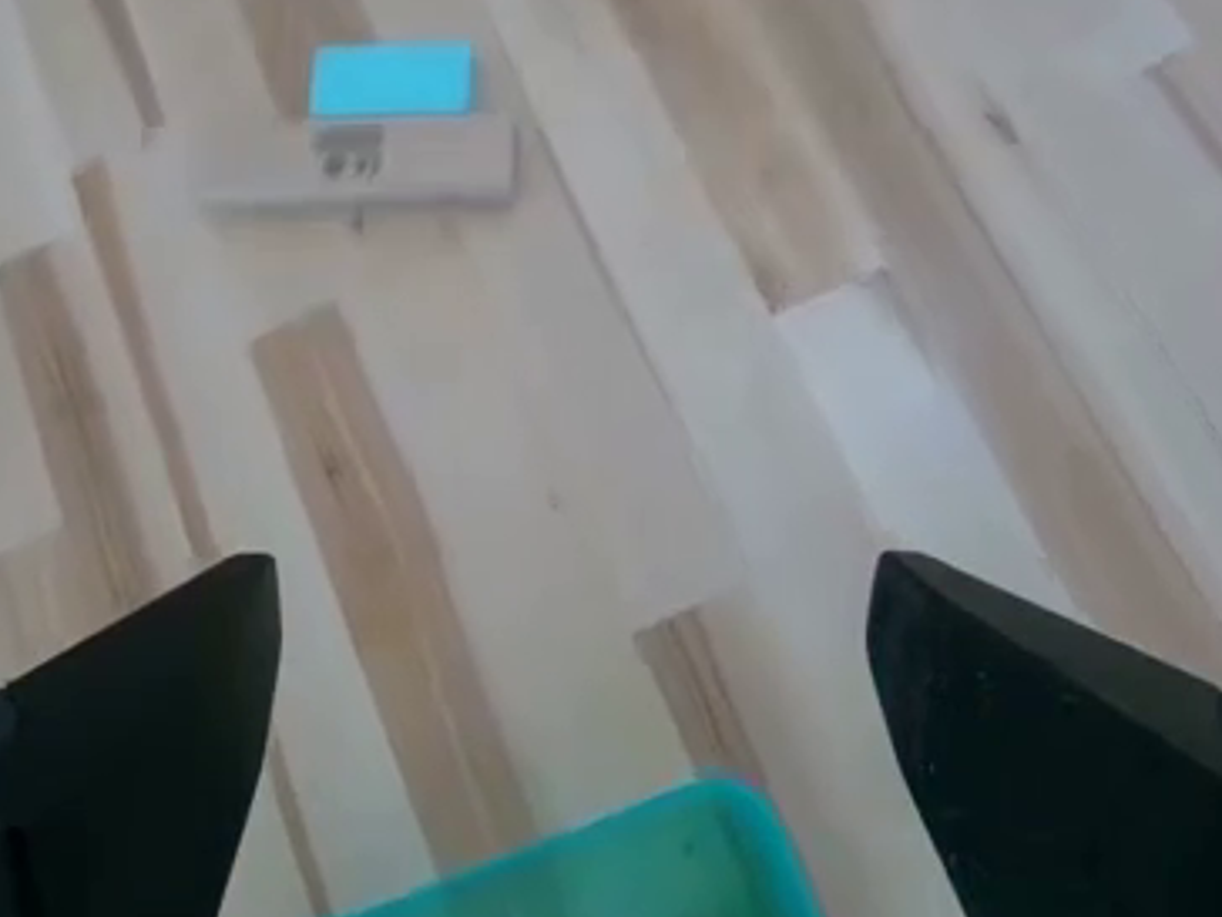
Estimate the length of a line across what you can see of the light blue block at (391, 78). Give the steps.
Actual span ≈ 6.1 cm
Opposite edges: (313, 78), (471, 78)
Span in the image = 471 - 313 = 158 px
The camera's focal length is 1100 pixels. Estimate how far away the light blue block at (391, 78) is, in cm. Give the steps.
Depth = focal length * actual span / span in the image = 1100 * 6.1 / 158 = 42.5 cm
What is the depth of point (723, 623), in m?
0.359
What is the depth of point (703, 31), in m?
0.410
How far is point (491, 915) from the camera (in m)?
0.349
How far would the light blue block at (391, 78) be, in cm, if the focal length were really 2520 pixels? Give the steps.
Depth = focal length * actual span / span in the image = 2520 * 6.1 / 158 = 97.3 cm
